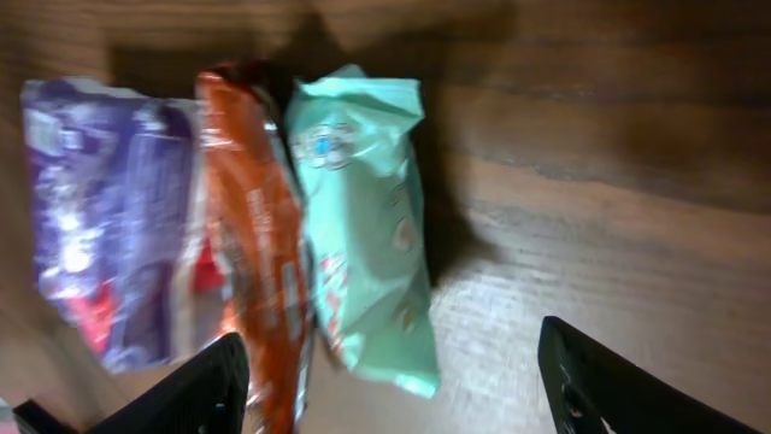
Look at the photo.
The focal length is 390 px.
If y counts upward from the bottom of the image, does max(y of the large packet at (255, 210), y of the green packet at (354, 113)) equal the y of the large packet at (255, 210)?
no
Should someone behind the camera, looking the same way, grab the large packet at (255, 210) with their right or left hand if they want to reach across their body?
right
